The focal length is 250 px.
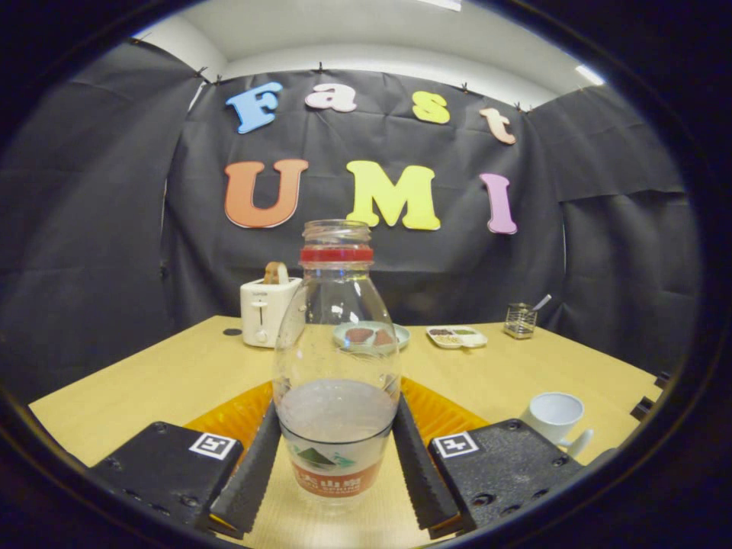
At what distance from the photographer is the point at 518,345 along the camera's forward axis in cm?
57.5

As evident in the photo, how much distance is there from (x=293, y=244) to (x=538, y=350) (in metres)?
0.84

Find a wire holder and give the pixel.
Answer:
[519, 320]

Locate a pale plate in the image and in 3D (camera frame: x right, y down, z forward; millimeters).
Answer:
[405,334], at (107, 181, 643)

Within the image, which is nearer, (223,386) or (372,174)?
(223,386)

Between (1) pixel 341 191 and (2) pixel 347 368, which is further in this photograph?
(1) pixel 341 191

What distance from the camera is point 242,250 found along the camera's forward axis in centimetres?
77.9

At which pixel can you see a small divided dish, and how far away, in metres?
(457, 336), 0.643 metres

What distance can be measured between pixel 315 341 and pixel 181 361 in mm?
483

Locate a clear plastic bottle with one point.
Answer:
(336,320)

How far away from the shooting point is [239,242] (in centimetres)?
77.8

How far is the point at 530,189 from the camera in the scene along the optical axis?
0.95 metres

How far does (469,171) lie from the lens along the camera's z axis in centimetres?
90.9

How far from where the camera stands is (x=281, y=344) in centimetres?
9.8

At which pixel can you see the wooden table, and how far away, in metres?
[146,381], 0.262 metres

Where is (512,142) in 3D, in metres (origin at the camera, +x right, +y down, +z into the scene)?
(0.768, -0.764, 0.930)

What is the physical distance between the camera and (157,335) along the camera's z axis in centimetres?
64.6

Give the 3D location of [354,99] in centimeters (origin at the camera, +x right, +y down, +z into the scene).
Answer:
(-1.5, -88.7, 83.9)

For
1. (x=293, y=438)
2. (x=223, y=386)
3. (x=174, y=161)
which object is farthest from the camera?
(x=174, y=161)

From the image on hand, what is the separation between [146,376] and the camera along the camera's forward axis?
27.9 centimetres

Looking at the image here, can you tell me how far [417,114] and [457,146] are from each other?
238 mm

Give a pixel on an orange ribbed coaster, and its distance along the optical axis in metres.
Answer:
[229,418], 0.082 metres

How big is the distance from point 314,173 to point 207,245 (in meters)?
0.49
